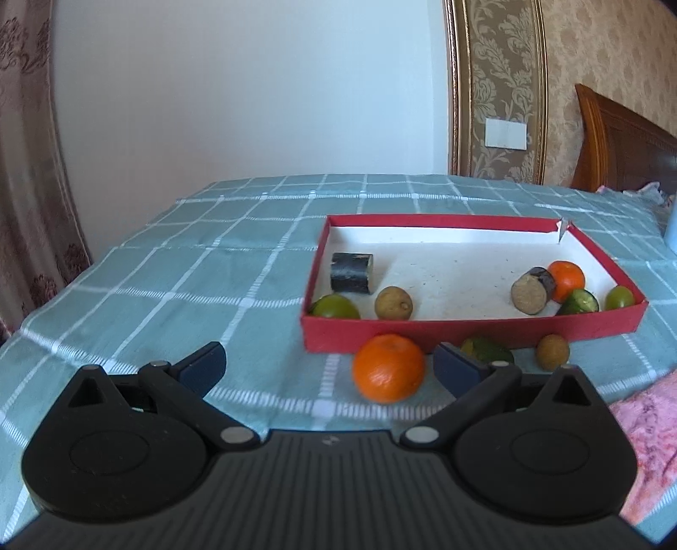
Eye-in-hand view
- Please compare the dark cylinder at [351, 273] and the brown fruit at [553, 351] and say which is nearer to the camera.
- It looks like the brown fruit is nearer.
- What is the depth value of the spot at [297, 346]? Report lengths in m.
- Depth: 0.222 m.
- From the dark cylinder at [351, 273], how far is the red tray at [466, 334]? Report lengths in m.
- It comes to 0.105 m.
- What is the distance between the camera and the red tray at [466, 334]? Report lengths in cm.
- Around 18.9 cm.
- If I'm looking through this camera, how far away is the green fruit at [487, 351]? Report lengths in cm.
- 16.9 cm or so.
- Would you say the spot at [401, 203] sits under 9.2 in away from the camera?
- No
